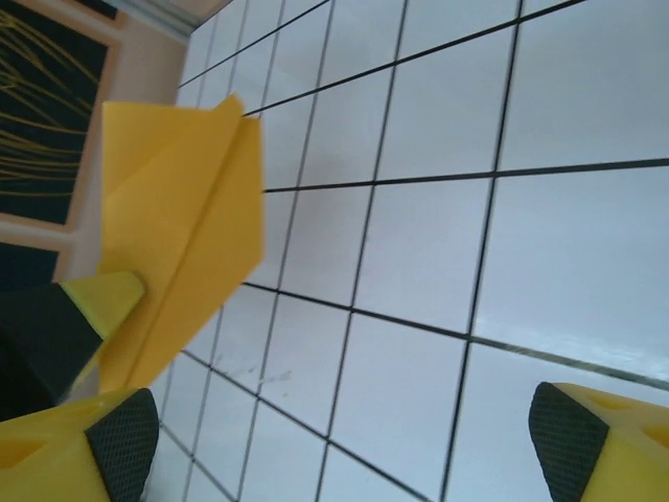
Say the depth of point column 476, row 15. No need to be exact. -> 28 centimetres
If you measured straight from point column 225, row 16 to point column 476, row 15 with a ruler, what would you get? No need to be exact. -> 47 centimetres
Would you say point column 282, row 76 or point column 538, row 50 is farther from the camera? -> point column 282, row 76
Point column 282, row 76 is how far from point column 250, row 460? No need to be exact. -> 40 centimetres
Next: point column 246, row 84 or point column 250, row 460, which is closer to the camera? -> point column 250, row 460
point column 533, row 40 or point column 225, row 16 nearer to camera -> point column 533, row 40
